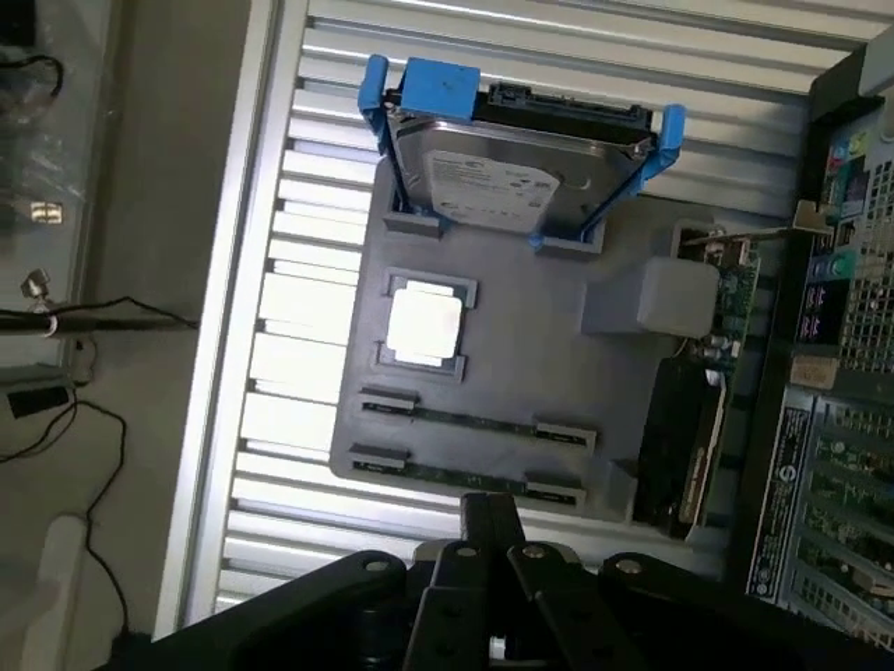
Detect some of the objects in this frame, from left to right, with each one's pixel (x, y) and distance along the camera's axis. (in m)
gray plastic block: [396, 221]; 0.316 m
gray plastic block: [572, 250]; 0.315 m
gray plastic block: [622, 484]; 0.328 m
gray plastic block: [658, 295]; 0.210 m
green circuit board: [738, 266]; 0.275 m

